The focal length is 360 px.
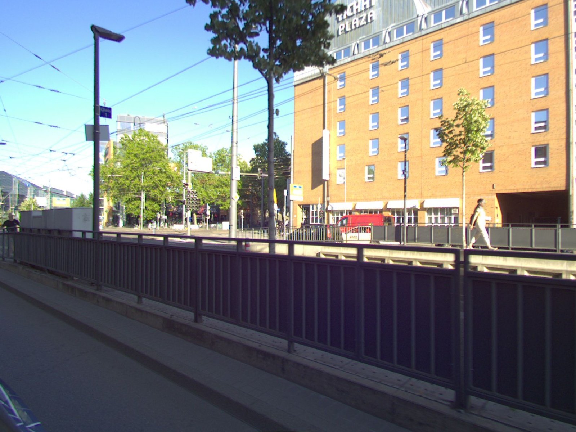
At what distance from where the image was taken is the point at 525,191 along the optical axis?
96.0 feet

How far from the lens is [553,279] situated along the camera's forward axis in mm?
9125

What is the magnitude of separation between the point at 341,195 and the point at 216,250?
25267mm

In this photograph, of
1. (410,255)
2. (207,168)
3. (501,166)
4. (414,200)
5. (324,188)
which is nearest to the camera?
(410,255)

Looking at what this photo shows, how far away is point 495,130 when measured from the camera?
102 ft

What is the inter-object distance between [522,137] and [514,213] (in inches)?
360

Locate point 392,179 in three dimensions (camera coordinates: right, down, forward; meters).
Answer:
(10.94, -3.73, 37.35)

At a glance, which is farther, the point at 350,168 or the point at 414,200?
the point at 350,168

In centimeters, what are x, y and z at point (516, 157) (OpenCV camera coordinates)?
(1900, -476, 2975)

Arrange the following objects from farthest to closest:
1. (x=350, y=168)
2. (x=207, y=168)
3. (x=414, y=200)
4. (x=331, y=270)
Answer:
(x=350, y=168), (x=414, y=200), (x=207, y=168), (x=331, y=270)

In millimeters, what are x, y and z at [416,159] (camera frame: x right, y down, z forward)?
(12809, -5479, 35699)

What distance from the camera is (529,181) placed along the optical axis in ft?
95.6

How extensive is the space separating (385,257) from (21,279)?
10.5m

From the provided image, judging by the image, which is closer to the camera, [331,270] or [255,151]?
[331,270]

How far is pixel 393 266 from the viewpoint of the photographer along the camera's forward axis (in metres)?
11.8

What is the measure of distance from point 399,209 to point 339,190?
7820 mm

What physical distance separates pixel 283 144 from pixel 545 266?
68.7 m

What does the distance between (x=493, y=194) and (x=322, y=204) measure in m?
18.7

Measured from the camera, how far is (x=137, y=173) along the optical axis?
2854 inches

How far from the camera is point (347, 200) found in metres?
41.1

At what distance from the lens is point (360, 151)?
4014 cm

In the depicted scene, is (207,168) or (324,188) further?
(324,188)

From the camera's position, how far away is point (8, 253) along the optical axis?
33.4ft
